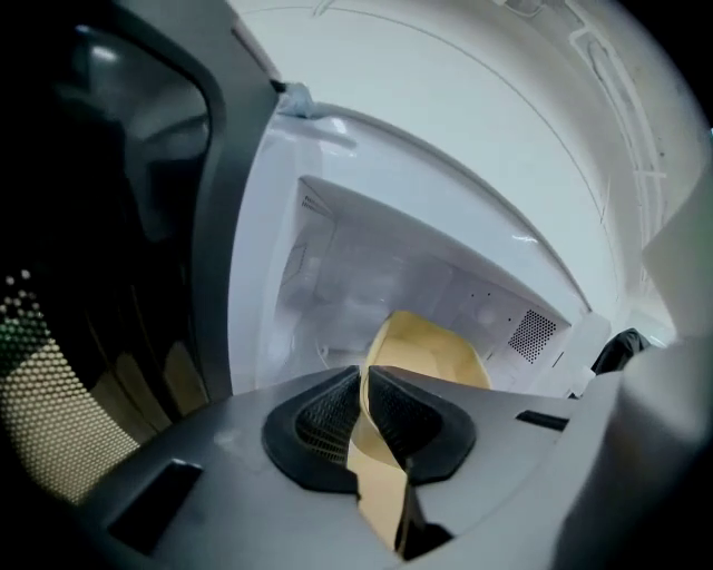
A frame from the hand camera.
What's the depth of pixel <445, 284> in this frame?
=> 0.35 m
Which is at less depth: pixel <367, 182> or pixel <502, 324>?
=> pixel <367, 182>
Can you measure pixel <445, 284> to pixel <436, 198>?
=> 0.32 m
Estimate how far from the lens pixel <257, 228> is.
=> 0.06 m
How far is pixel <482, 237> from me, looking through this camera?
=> 0.08 m
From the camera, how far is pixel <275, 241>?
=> 0.07 m
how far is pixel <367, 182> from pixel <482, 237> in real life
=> 0.07 m
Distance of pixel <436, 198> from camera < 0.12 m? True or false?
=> true
